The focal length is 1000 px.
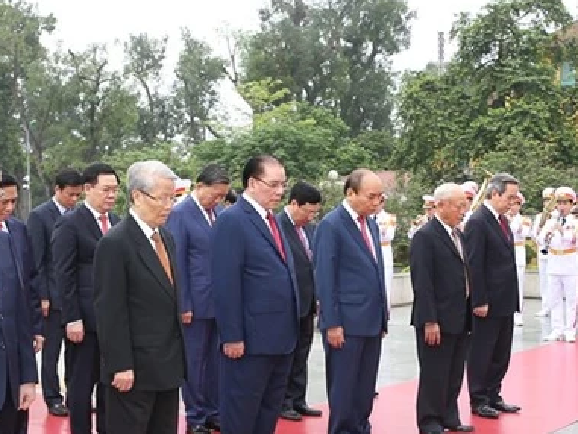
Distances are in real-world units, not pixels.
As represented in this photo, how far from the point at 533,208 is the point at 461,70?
28.5 feet

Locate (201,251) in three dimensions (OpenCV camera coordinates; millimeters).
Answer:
(-603, 236, 6806)

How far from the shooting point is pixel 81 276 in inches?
244

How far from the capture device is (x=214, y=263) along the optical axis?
5.52m

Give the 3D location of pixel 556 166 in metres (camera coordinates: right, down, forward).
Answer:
(6.93, -1.29, 26.36)

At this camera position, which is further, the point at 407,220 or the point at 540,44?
the point at 540,44

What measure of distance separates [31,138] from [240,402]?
40.3 meters

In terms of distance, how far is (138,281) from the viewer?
4573 mm

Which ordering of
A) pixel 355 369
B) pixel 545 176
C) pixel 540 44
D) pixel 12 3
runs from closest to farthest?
pixel 355 369 < pixel 545 176 < pixel 540 44 < pixel 12 3

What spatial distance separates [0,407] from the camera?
383 cm

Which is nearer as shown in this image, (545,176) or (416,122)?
(545,176)

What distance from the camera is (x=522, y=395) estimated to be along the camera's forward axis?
8766mm

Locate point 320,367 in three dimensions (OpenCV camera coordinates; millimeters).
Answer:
(329, 1561, 10224)

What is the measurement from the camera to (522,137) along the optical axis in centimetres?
2560

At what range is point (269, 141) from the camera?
1047 inches

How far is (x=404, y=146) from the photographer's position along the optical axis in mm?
29889

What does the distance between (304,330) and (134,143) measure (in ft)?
122

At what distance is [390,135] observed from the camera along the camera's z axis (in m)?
43.5

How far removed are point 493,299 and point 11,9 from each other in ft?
129

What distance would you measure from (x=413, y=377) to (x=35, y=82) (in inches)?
1366

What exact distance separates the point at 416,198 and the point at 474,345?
49.6ft

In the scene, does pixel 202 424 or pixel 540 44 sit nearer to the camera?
pixel 202 424

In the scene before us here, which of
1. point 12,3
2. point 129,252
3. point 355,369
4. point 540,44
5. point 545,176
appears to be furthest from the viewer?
point 12,3
